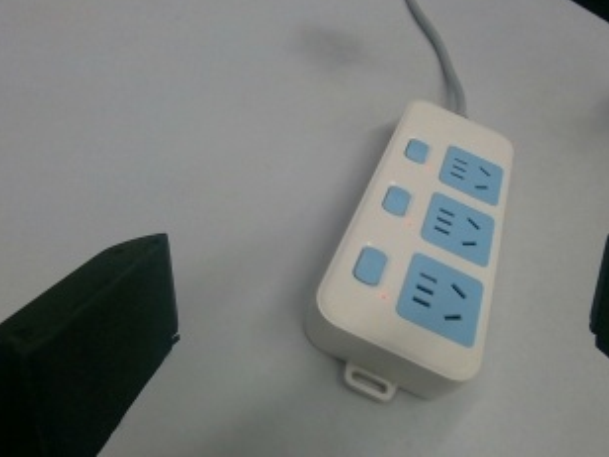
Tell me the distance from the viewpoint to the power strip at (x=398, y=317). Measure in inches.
6.6 in
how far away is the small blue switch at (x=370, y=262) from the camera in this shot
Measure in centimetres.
18.2 cm
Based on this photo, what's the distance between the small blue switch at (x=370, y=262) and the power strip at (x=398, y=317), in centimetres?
2.6 cm
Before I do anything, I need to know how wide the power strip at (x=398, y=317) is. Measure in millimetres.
68 mm
